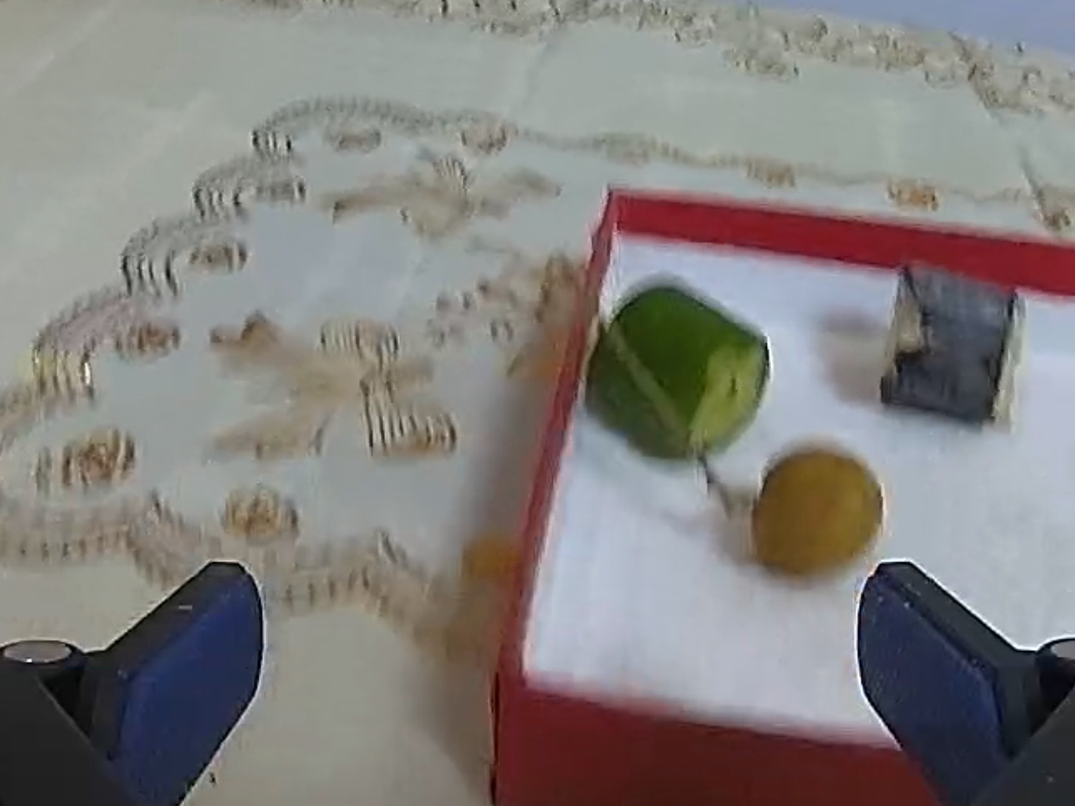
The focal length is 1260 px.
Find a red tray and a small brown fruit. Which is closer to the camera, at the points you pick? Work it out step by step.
Red tray: at (676, 780), depth ≈ 18.0 cm
Small brown fruit: at (818, 507), depth ≈ 24.6 cm
Compare the depths: 18.0 < 24.6
Answer: red tray
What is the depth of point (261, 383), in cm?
30.3
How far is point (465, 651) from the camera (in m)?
0.227
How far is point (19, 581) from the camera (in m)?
0.230
